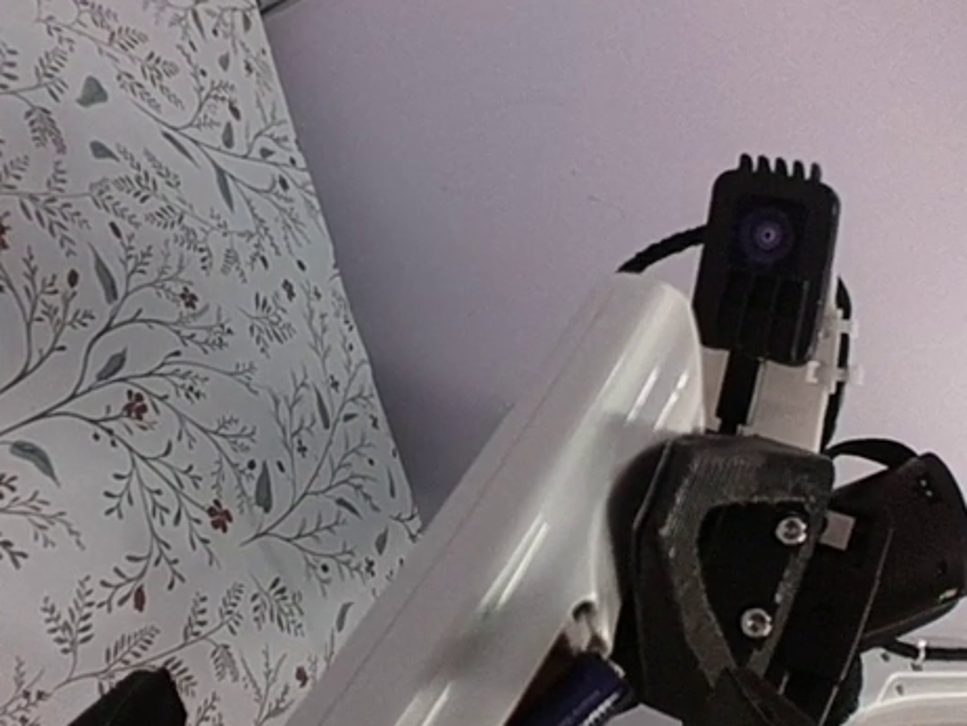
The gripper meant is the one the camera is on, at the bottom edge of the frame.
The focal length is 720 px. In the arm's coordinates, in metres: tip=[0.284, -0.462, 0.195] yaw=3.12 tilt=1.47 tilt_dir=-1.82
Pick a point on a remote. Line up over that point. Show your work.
Remote: at (489, 582)
Spot straight below the gripper: (443, 720)
Error right in the image ≈ -0.021 m (measured in the arm's xy plane; from this camera angle, the point appears right of the landing spot)
Error up in the image ≈ 0.008 m
Image right, in the arm's axes = (cos(yaw), sin(yaw)) = (cos(3.12), sin(3.12)) = (-1.000, 0.022)
Image up, in the arm's axes = (-sin(yaw), cos(yaw)) = (-0.022, -1.000)
Move = error right × image right + error up × image up = -0.021 × (-1.000, 0.022) + 0.008 × (-0.022, -1.000) = (0.021, -0.008) m
New position = tip + move = (0.284, -0.462) + (0.021, -0.008) = (0.305, -0.470) m
Distance to move = √(0.021² + (-0.008)²) = 0.022 m
Lined up before moving (within 0.02 m)? 0.022 ≥ 0.02, so no
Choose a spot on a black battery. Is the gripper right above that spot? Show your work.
Black battery: at (571, 722)
Spot straight below the gripper: (443, 720)
Error right in the image ≈ 0.003 m
Error up in the image ≈ -0.003 m
Image right, in the arm's axes = (cos(yaw), sin(yaw)) = (cos(3.12), sin(3.12)) = (-1.000, 0.022)
Image up, in the arm's axes = (-sin(yaw), cos(yaw)) = (-0.022, -1.000)
Move = error right × image right + error up × image up = 0.003 × (-1.000, 0.022) + (-0.003) × (-0.022, -1.000) = (-0.003, 0.003) m
New position = tip + move = (0.284, -0.462) + (-0.003, 0.003) = (0.281, -0.459) m
Distance to move = √((-0.003)² + 0.003²) = 0.004 m
Lined up (within 0.02 m)? 0.004 < 0.02, so yes
